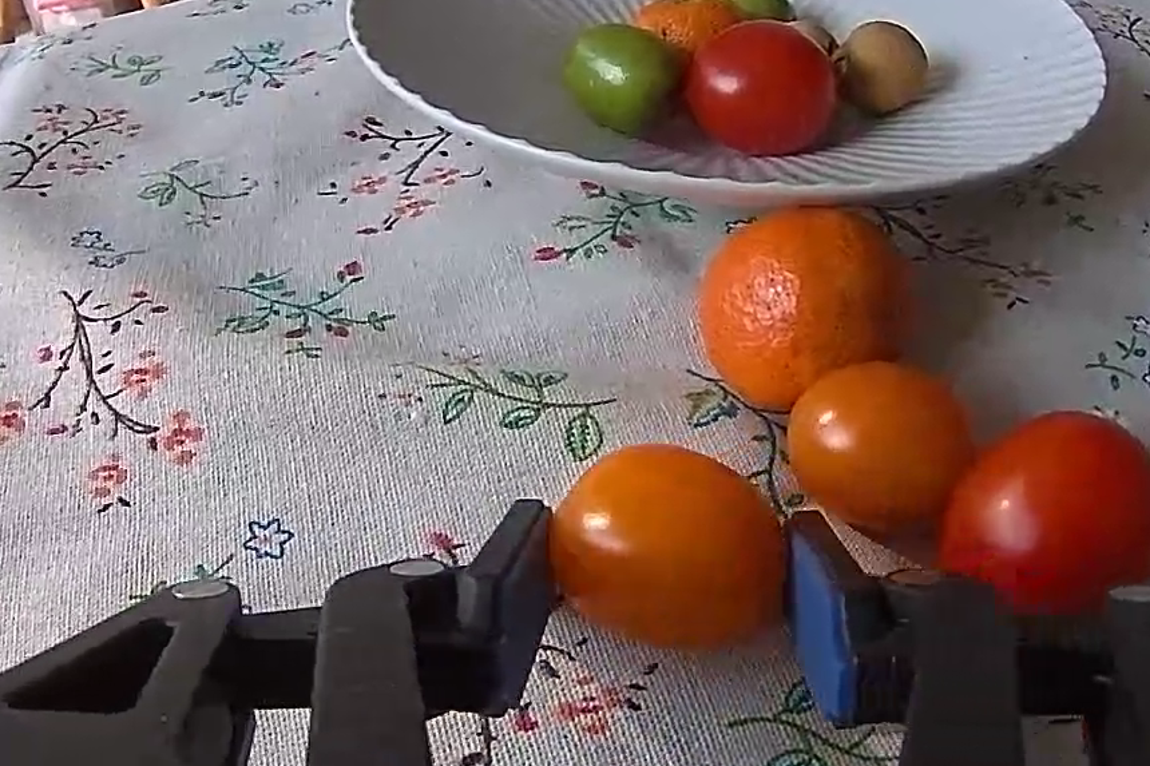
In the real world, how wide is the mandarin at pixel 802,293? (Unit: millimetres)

41 mm

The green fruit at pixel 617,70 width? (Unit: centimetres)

About 2.8 cm across.

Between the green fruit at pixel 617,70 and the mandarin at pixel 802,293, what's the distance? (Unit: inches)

Roughly 3.8 in.

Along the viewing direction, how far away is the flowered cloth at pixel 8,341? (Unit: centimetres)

Approximately 19.2 cm.

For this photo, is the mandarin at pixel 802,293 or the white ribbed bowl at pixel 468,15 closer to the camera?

Should be the mandarin.

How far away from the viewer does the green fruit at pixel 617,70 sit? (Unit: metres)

Approximately 0.247 m.

